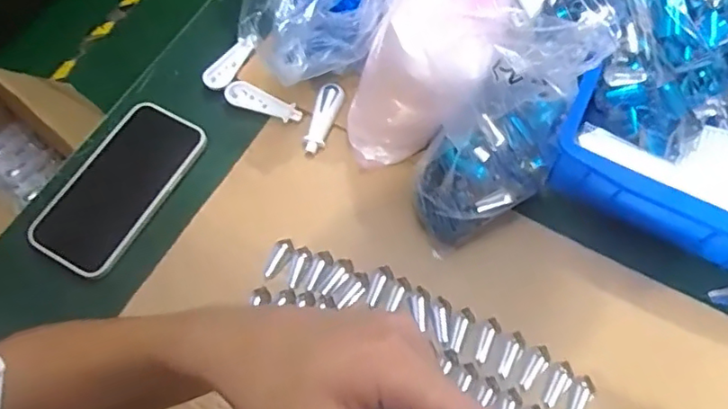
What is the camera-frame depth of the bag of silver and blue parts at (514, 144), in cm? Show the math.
Opposite edges: (596, 21), (444, 245)
True size across the view: about 21.2 cm
Size in the image = sqrt((596 - 444)^2 + (245 - 21)^2) = 271 px
Focal length: about 600 px
Depth = focal length * true size / size in the image = 600 * 21.2 / 271 = 46.9 cm
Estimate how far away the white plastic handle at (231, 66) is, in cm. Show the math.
Opposite edges: (204, 84), (255, 36)
True size across the view: about 7.1 cm
Size in the image = sqrt((255 - 204)^2 + (84 - 36)^2) = 70 px
Depth = focal length * true size / size in the image = 600 * 7.1 / 70 = 60.9 cm
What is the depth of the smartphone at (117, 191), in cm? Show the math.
Opposite edges: (174, 113), (56, 263)
True size across the view: about 17.1 cm
Size in the image = sqrt((174 - 56)^2 + (263 - 113)^2) = 191 px
Depth = focal length * true size / size in the image = 600 * 17.1 / 191 = 53.7 cm
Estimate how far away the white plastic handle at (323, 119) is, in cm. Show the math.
Opposite edges: (335, 83), (311, 155)
True size across the view: about 7.4 cm
Size in the image = sqrt((335 - 311)^2 + (155 - 83)^2) = 76 px
Depth = focal length * true size / size in the image = 600 * 7.4 / 76 = 58.4 cm
